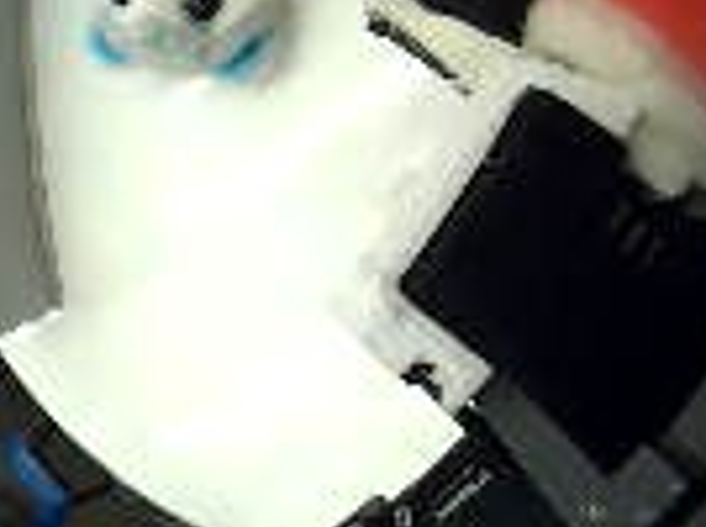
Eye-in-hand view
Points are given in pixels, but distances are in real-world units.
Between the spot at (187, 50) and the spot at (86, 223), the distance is 18 cm.
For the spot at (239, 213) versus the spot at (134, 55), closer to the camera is the spot at (134, 55).
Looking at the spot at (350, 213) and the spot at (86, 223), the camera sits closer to the spot at (350, 213).
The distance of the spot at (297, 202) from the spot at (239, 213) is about 4 cm.
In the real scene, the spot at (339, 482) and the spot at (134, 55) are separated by 27 cm, point to point.
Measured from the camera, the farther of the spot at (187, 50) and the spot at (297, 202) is the spot at (297, 202).
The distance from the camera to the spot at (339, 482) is 24 cm.
